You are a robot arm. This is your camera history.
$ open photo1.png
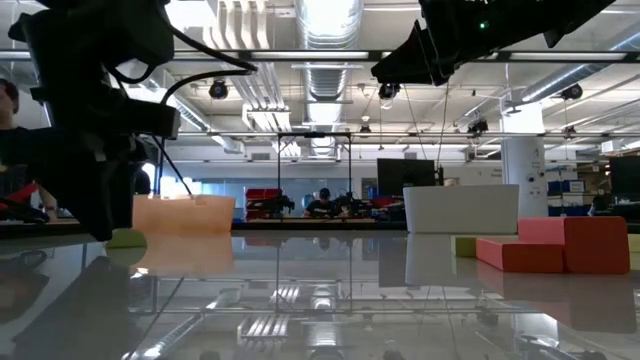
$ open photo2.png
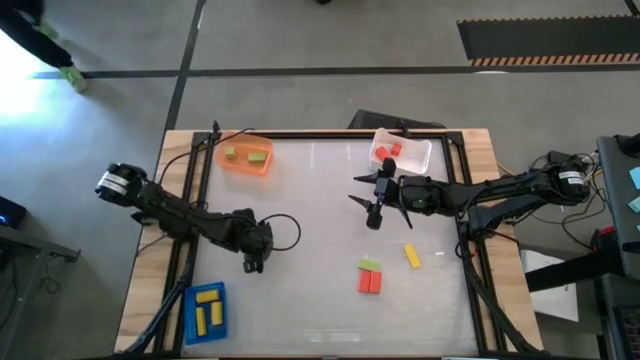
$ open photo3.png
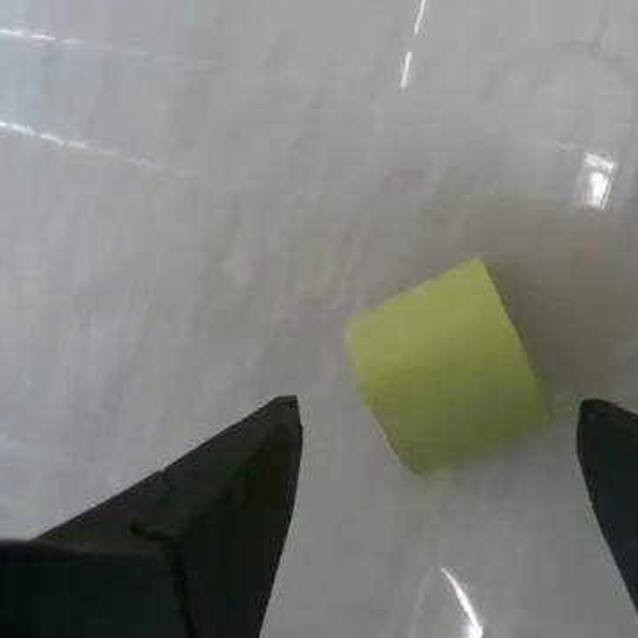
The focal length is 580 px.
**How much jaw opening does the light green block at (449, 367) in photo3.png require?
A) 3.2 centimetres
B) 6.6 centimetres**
A) 3.2 centimetres

